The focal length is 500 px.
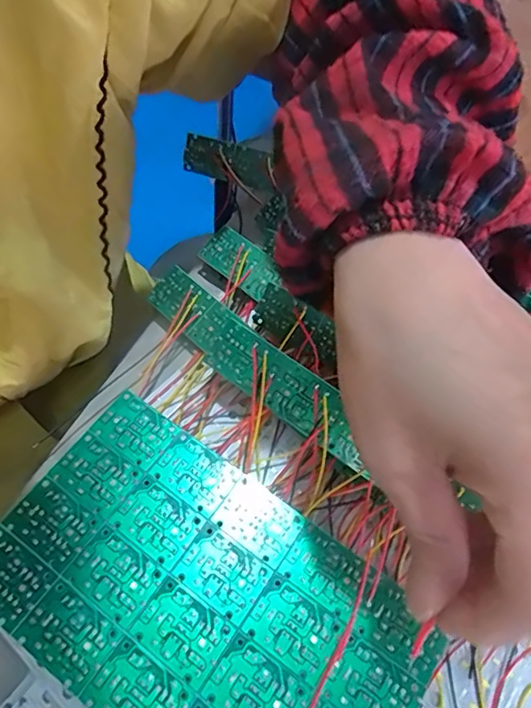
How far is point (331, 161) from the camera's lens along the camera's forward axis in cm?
15.4

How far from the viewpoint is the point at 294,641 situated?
19.7cm

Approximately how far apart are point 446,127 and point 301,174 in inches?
1.72

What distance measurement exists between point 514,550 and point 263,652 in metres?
0.116

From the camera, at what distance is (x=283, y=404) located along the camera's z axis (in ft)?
0.781

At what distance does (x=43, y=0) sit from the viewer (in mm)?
163

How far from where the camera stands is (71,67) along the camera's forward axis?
182 millimetres

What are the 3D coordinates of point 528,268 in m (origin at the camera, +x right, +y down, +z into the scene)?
(0.090, -0.029, 0.173)

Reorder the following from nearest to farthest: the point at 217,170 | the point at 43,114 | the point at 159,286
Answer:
the point at 43,114 → the point at 159,286 → the point at 217,170

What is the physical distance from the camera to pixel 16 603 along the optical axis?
198mm

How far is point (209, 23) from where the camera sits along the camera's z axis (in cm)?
22.1

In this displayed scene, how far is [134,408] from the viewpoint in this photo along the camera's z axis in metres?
0.240

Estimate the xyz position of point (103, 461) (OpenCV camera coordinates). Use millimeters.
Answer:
(-73, 48, 227)

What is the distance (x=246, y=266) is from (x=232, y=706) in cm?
21.1

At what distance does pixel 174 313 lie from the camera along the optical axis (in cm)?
28.3

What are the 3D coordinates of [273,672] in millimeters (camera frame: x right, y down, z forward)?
(3, 121, 192)

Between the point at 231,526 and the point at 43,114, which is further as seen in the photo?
the point at 231,526

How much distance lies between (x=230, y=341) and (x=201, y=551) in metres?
0.095

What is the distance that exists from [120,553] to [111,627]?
2.7 centimetres

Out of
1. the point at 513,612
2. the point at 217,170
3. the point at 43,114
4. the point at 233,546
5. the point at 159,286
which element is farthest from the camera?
the point at 217,170

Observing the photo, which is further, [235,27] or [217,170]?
[217,170]

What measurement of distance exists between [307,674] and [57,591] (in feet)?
0.338

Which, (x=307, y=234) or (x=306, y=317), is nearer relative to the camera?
(x=307, y=234)
